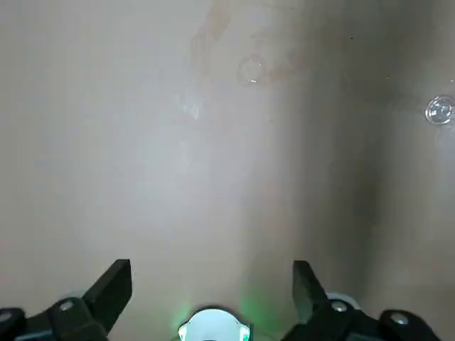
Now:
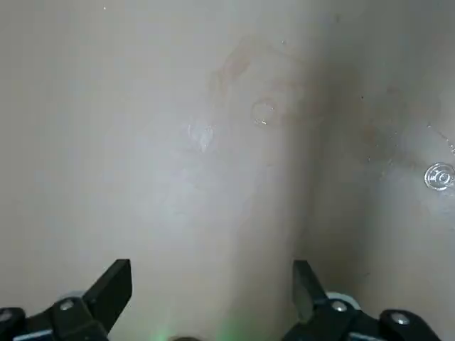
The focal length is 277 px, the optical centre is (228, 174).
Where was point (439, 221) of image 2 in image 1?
[444, 157]
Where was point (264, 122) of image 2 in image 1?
[253, 80]
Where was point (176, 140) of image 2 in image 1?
[167, 113]
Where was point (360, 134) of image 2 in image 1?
[354, 79]
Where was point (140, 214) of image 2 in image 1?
[144, 194]
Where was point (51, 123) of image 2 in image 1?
[37, 115]
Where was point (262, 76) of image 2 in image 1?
[245, 31]
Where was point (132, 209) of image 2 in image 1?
[135, 191]
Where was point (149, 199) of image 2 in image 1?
[150, 177]
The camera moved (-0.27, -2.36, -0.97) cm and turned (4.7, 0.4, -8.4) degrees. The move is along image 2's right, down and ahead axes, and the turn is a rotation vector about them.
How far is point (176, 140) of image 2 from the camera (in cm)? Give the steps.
Match in image 1: (167, 113)
Lens distortion: small
Without the rotation = (167, 113) rotated by (-4.7, -0.4, 8.4) degrees = (174, 128)
Disparity in y = 128 - 140 = -12 px
Pixels from centre = 128 - 174 = -46 px
Depth = (focal length * move down - pixels from centre * move ahead) / disparity = (277 * (-2.36) - (-46) * (-0.97)) / (-12) = (-653.72 - 44.62) / (-12) = -698.34 / (-12) = 58.2 cm
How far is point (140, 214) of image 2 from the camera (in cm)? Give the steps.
Match in image 1: (144, 194)
Lens distortion: small
Without the rotation = (144, 194) rotated by (-4.7, -0.4, 8.4) degrees = (138, 204)
Disparity in y = 204 - 214 = -10 px
Pixels from centre = 204 - 174 = 30 px
Depth = (focal length * move down - pixels from centre * move ahead) / disparity = (277 * (-2.36) - 30 * (-0.97)) / (-10) = (-653.72 - (-29.1)) / (-10) = -624.62 / (-10) = 62.5 cm
